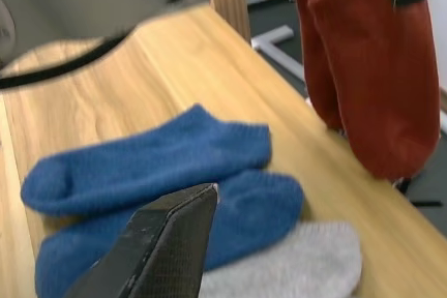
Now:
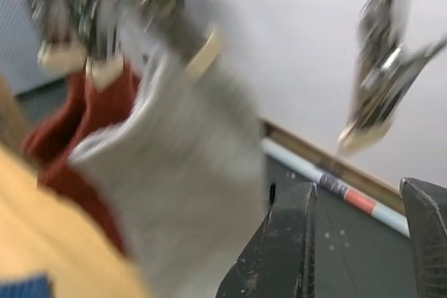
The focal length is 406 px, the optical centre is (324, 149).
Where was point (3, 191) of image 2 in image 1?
[234, 61]
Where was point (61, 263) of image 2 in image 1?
[277, 122]
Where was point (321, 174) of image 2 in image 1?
out of view
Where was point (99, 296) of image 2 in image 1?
[306, 154]
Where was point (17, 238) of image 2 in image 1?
[244, 97]
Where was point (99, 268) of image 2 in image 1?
[307, 134]
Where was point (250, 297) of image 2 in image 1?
on the gripper
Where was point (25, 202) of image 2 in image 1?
[250, 72]
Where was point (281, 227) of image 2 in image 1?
on the gripper
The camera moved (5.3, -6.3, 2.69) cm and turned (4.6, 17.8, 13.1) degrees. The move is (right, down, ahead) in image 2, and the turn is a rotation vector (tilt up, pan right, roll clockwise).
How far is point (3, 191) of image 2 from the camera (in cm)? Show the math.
Same point in image 1: (234, 61)
Lens distortion: too large to triangulate
Depth ≈ 37.7 cm
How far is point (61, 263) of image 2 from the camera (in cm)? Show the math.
Same point in image 1: (277, 122)
Lens distortion: too large to triangulate
Depth ≈ 31.8 cm
